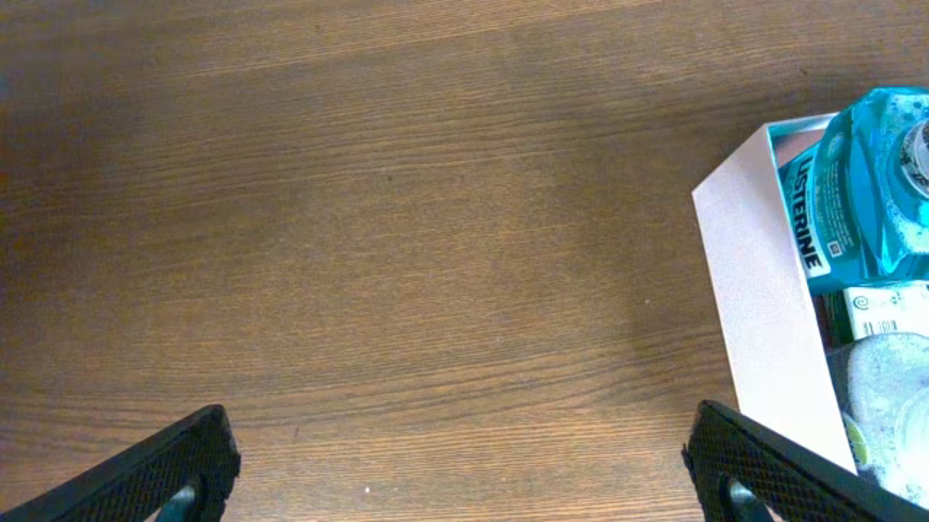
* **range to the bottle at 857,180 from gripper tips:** 18.6 cm.
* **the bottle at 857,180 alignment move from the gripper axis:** 15.2 cm to the right and 2.1 cm up.
